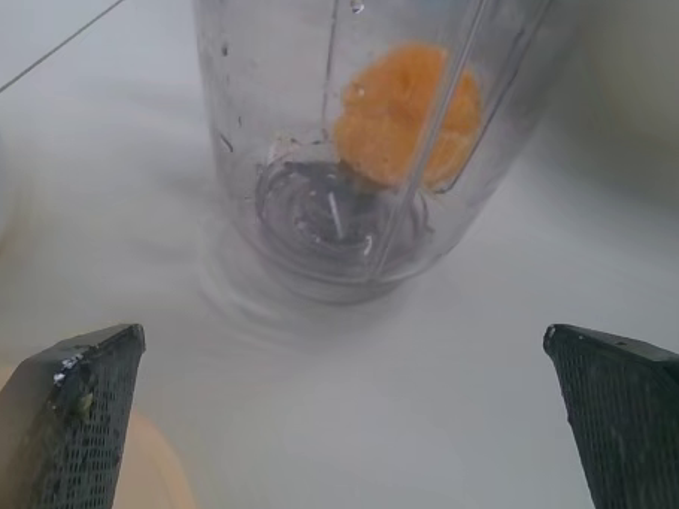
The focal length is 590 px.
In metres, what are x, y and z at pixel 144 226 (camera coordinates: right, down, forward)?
(-0.081, -0.012, 0.241)

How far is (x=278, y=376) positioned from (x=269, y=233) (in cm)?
6.6

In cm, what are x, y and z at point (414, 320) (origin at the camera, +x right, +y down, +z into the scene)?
(2.8, 2.5, 22.6)

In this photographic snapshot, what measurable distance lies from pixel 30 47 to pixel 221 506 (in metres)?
0.28

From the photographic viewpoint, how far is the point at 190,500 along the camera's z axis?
0.516ft

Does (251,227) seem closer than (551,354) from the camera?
No

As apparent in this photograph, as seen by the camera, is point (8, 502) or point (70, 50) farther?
point (70, 50)

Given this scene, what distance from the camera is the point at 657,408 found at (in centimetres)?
7.4

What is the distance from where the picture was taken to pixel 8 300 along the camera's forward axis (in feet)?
0.67

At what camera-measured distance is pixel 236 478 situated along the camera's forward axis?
16.7 cm

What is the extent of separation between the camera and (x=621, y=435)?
0.08m

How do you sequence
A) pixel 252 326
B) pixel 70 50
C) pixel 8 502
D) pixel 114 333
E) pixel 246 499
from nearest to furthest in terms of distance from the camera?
pixel 8 502 → pixel 114 333 → pixel 246 499 → pixel 252 326 → pixel 70 50

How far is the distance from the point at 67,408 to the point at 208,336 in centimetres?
14.4

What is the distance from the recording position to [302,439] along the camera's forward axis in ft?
0.60

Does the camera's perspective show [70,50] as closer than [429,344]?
No

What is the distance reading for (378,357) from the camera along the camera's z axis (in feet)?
0.70

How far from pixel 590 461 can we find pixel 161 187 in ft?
0.70

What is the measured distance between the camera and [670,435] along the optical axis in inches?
2.80

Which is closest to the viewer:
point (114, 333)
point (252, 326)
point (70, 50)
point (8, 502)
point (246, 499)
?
point (8, 502)

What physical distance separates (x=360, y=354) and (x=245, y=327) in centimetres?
4.3

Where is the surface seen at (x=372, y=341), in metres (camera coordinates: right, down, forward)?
(0.012, 0.032, 0.217)

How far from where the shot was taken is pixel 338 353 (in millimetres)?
211

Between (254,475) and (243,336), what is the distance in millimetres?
56
